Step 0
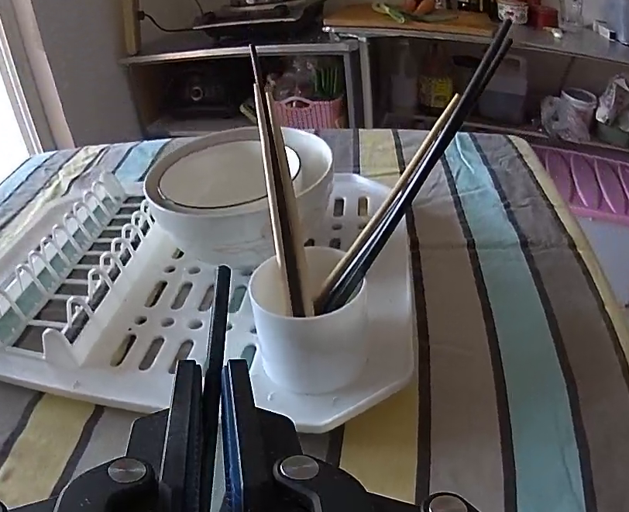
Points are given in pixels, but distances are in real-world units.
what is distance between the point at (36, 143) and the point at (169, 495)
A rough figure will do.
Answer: Around 1402 mm
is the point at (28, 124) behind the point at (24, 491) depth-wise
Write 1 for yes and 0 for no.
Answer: 1
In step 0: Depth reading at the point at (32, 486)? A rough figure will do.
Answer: Around 228 mm
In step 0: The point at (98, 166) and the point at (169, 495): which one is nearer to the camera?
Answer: The point at (169, 495)
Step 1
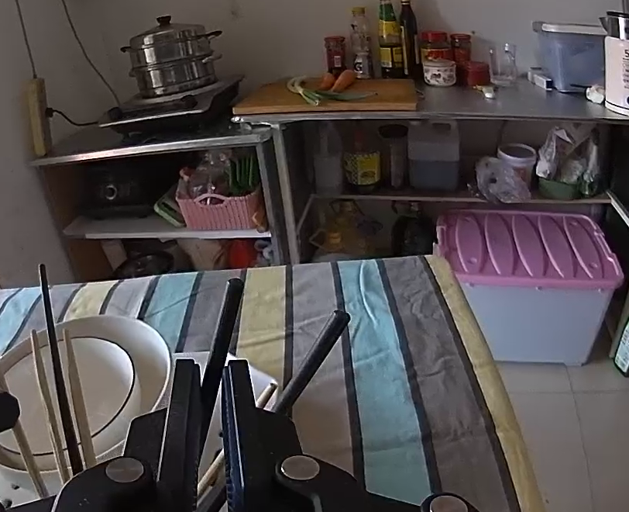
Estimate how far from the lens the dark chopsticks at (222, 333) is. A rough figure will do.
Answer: Around 136 mm
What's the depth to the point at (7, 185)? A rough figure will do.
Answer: Around 1128 mm
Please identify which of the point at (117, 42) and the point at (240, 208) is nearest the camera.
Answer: The point at (240, 208)
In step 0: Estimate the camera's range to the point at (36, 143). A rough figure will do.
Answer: Around 1184 mm
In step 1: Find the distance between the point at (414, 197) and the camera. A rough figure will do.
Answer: Around 1426 mm
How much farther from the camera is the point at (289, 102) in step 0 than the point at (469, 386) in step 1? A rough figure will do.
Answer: 912 mm
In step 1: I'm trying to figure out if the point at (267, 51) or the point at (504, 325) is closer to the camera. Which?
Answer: The point at (504, 325)
